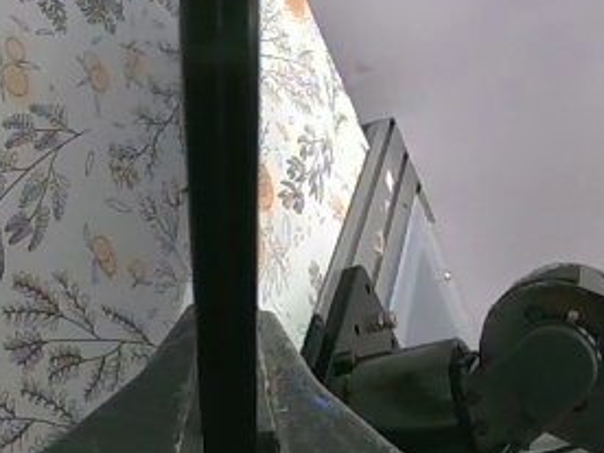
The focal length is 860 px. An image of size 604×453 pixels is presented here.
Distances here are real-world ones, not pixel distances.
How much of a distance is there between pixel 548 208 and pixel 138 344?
47.0cm

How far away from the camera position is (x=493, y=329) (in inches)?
14.55

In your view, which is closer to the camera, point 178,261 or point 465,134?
point 178,261

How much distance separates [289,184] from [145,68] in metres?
0.128

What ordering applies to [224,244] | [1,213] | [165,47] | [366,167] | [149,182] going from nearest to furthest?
[224,244]
[1,213]
[149,182]
[165,47]
[366,167]

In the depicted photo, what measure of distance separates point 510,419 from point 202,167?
317mm

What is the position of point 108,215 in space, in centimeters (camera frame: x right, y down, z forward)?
(-6.5, -0.4, 28.6)

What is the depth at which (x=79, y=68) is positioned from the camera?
29.2 centimetres

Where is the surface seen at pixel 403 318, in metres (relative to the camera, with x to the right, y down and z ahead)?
(0.064, 0.059, 0.554)

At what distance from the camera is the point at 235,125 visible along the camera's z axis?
0.066m

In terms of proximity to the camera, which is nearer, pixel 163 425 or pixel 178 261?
pixel 163 425

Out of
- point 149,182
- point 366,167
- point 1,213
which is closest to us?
point 1,213

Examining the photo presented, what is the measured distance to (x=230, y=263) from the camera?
0.242 ft

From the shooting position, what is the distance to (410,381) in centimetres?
38.9

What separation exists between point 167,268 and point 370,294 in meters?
0.209

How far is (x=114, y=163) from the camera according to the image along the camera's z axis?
0.297 meters

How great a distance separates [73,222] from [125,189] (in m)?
0.036

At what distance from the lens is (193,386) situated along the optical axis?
0.106m

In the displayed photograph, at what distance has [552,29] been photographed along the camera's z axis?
599mm

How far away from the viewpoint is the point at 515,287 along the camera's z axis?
1.220ft

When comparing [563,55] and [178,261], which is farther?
[563,55]

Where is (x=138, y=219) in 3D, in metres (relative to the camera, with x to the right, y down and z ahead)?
(-0.058, -0.002, 0.301)

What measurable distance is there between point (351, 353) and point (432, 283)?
8.95 inches
